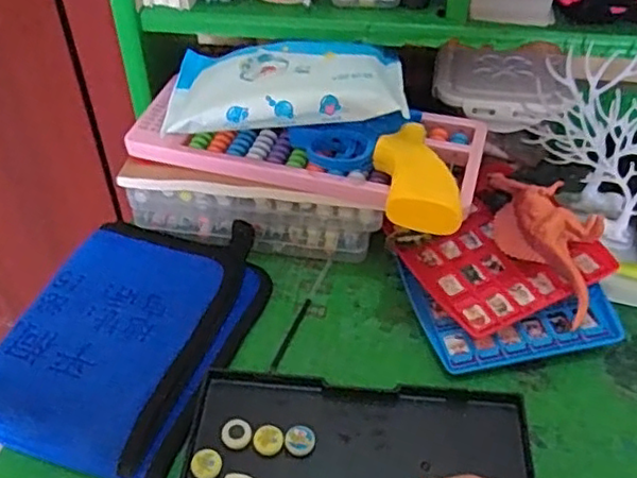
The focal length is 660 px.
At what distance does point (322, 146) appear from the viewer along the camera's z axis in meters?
0.472

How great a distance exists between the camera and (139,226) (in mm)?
533

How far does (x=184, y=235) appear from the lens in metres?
0.537

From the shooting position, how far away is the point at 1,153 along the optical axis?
0.824 m

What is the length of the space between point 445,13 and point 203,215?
24.0cm

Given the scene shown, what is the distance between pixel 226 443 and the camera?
0.396 metres

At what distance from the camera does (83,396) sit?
0.422m

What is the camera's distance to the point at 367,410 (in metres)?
0.420

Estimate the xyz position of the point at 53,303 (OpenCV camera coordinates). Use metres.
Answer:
(-0.193, 0.047, 0.477)

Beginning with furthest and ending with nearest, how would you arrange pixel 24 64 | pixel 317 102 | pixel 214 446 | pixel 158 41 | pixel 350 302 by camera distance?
pixel 24 64 → pixel 158 41 → pixel 350 302 → pixel 317 102 → pixel 214 446

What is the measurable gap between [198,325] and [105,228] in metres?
0.137

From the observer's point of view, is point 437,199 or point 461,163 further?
point 461,163

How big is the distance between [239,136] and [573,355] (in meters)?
0.283

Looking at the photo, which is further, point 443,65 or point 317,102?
point 443,65

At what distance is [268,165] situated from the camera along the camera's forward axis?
18.89 inches

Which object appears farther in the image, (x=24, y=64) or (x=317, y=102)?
(x=24, y=64)

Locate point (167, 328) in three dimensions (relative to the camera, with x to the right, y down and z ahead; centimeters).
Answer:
(-10.6, 6.3, 46.0)

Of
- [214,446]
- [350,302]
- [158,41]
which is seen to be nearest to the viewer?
[214,446]

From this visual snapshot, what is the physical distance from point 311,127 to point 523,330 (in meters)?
0.204

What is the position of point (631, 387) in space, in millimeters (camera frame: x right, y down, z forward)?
(202, 96, 436)

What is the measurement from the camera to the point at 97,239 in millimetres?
523

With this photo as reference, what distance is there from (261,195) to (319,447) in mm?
189

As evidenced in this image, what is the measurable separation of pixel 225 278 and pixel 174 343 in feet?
0.210
